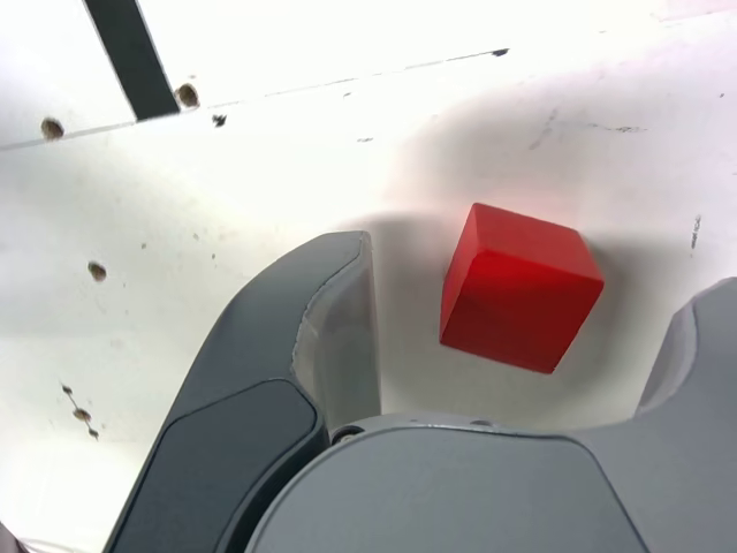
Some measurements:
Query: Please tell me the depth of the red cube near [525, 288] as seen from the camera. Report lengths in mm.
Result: Roughly 136 mm.
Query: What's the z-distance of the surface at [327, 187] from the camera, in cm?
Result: It's roughly 17.4 cm from the lens.
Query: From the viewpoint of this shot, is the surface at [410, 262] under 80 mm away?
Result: no
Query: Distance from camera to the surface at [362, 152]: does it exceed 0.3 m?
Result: no
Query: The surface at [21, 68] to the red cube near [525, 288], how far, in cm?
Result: Around 20.3 cm, point to point.
